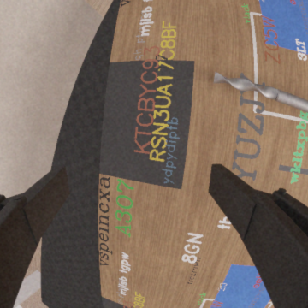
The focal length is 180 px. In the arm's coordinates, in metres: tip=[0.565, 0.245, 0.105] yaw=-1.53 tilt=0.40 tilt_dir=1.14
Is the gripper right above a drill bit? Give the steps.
Drill bit: at (270, 93)
Spot straight below the gripper: (159, 166)
Error right in the picture ≈ 0.108 m
Error up in the picture ≈ 0.070 m
Picture right, in the arm's axes = (cos(yaw), sin(yaw)) = (cos(-1.53), sin(-1.53)) = (0.041, -0.999)
Picture up, in the arm's axes = (-sin(yaw), cos(yaw)) = (0.999, 0.041)
Move = error right × picture right + error up × picture up = 0.108 × (0.041, -0.999) + 0.070 × (0.999, 0.041) = (0.074, -0.105) m
Goal = tip + move = (0.565, 0.245) + (0.074, -0.105) = (0.639, 0.140) m
Length of the move = √(0.074² + (-0.105)²) = 0.128 m
Lined up (within 0.02 m)? 0.128 ≥ 0.02, so no
